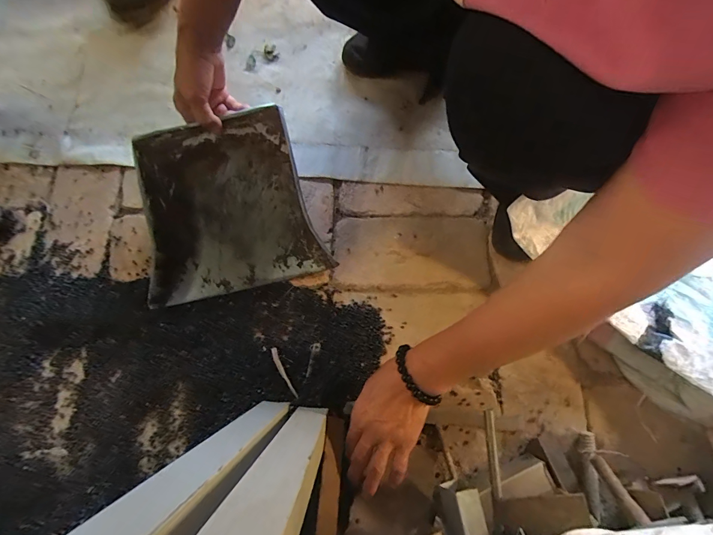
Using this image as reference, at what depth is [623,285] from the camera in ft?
0.81

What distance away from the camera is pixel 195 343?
0.50 meters

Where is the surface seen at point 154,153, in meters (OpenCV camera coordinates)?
(-0.277, -0.156, 0.482)

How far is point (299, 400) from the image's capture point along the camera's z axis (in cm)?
46.1

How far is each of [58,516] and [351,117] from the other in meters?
0.68

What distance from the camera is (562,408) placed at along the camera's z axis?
0.47 m

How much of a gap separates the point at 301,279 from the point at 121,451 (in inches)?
12.82

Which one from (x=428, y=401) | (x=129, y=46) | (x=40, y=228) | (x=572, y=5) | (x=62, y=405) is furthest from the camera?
(x=129, y=46)

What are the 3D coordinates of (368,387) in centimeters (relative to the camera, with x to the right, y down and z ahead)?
(1.4, 14.0, 40.9)

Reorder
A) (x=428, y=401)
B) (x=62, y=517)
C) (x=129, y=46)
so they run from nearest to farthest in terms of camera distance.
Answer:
(x=428, y=401)
(x=62, y=517)
(x=129, y=46)

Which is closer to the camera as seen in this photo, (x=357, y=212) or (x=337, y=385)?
(x=337, y=385)

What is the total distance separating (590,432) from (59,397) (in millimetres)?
711

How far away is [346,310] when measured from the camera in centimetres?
50.7

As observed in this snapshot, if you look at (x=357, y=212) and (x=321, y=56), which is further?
(x=321, y=56)

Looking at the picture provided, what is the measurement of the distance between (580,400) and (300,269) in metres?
0.42

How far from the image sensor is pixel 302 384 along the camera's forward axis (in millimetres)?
472

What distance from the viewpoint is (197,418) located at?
47.2 cm

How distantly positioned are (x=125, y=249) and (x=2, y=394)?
24.4 centimetres

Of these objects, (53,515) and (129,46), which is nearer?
(53,515)

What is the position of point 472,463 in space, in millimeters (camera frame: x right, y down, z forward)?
(149, 254, 455)

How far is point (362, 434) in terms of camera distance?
1.314ft

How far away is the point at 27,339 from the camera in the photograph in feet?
1.60

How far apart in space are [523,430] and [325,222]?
40.0 cm
